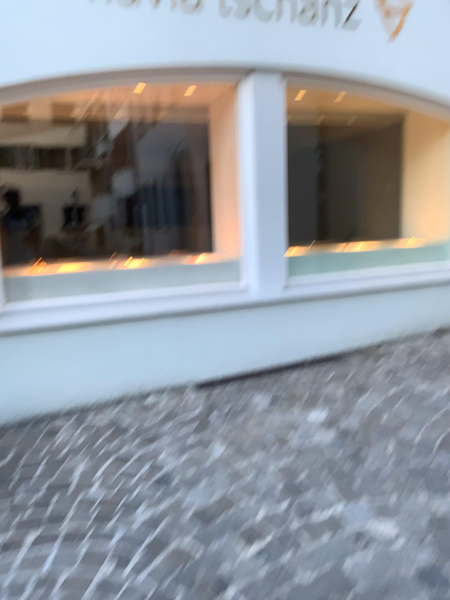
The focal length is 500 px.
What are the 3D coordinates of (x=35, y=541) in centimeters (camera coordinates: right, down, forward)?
(-68, 89, 179)

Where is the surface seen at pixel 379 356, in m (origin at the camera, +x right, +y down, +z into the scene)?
(0.97, 0.39, 3.12)

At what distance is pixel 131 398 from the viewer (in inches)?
113

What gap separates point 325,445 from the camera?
220 centimetres

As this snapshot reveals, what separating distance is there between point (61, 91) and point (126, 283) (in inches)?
42.8

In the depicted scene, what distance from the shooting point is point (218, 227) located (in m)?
3.37

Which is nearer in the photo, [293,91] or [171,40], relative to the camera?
[171,40]

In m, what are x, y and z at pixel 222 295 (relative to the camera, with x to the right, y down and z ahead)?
(-0.01, 0.01, 3.12)

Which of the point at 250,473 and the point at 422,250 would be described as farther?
the point at 422,250

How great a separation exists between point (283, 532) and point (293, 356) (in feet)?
5.24

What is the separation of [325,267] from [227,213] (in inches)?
29.6

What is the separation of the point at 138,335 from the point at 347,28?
2.25m

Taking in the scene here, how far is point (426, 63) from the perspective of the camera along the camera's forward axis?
3.35 metres

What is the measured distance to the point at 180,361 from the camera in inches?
120

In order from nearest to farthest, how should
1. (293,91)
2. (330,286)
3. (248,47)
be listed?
(248,47) → (293,91) → (330,286)

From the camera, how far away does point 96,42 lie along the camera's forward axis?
2605 mm

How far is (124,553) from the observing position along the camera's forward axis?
173 centimetres

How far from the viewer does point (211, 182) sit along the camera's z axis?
332cm

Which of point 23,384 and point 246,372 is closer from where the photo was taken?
point 23,384

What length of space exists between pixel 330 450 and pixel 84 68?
7.41 ft

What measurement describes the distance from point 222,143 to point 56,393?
1.87m

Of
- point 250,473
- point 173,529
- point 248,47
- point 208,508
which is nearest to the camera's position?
point 173,529

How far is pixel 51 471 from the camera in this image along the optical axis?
7.36ft
